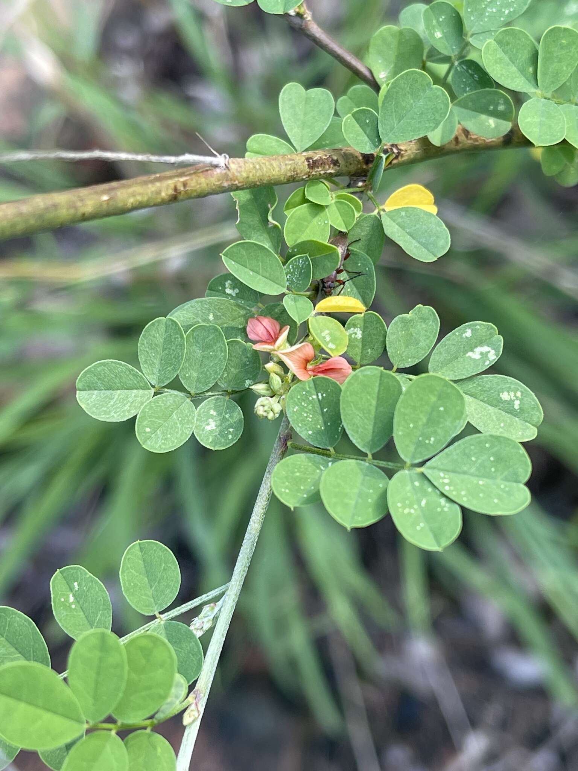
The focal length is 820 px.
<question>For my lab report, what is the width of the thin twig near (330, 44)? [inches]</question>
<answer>0.1 in</answer>
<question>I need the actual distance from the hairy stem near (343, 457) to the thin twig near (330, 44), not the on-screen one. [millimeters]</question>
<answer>66 mm</answer>
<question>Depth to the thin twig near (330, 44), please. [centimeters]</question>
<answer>13.0 cm</answer>
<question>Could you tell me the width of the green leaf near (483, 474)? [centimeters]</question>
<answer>1.0 cm</answer>
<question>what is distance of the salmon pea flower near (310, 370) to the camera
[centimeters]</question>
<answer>11.9 cm</answer>
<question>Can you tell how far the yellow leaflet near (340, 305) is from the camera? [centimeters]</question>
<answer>11.8 cm</answer>
